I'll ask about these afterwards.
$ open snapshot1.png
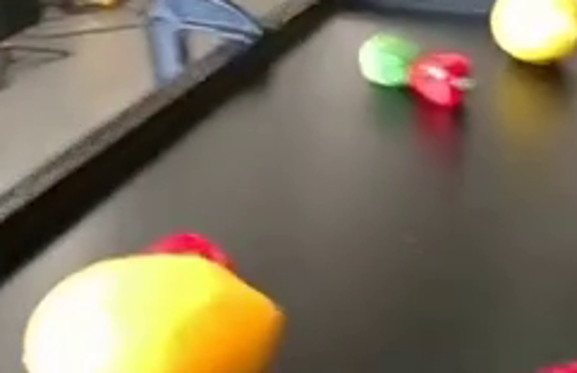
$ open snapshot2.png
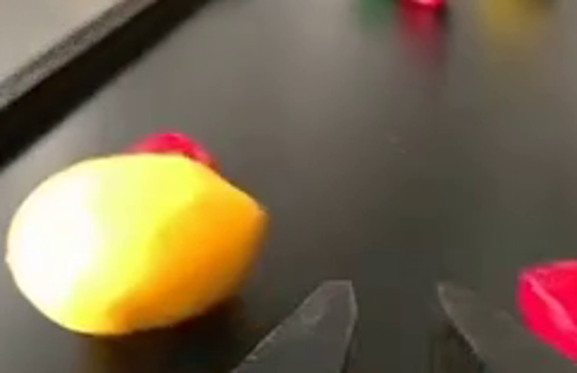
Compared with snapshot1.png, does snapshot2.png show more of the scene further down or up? down
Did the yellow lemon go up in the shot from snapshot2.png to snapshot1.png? no
